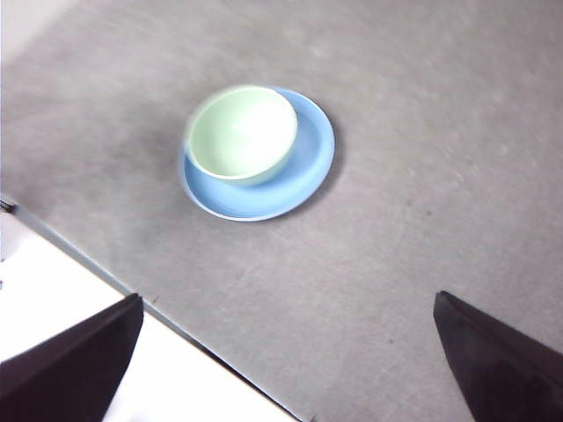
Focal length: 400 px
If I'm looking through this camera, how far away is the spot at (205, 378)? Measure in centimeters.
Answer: It's 41.1 centimeters away.
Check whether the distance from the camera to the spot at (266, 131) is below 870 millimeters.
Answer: yes
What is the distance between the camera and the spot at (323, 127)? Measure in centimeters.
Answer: Looks like 50.0 centimeters.
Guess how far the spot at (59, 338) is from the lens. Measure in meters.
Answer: About 0.093 meters.
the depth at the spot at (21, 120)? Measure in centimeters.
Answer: About 64.4 centimeters.
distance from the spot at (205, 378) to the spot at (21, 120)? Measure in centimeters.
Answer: Roughly 52.6 centimeters in a straight line.
